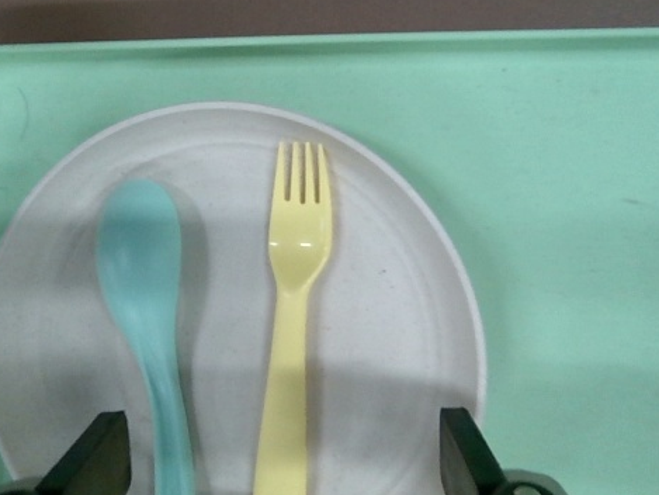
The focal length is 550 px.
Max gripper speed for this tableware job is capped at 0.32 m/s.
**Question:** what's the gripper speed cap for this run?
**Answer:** The cap is 0.32 m/s.

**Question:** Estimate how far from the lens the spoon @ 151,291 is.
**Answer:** Approx. 8.3 in.

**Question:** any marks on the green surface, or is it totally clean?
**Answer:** It has a few faint scuffs and small specks on it.

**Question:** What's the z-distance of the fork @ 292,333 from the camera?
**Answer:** Approx. 8.5 in.

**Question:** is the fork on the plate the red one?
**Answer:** No, the fork is pale yellow.

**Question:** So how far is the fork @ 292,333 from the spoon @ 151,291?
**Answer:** Approx. 2.3 in.

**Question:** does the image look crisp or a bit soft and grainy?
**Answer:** It's a bit soft and grainy, but the main objects are still easy to make out.

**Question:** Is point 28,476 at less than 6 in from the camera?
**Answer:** Nope.

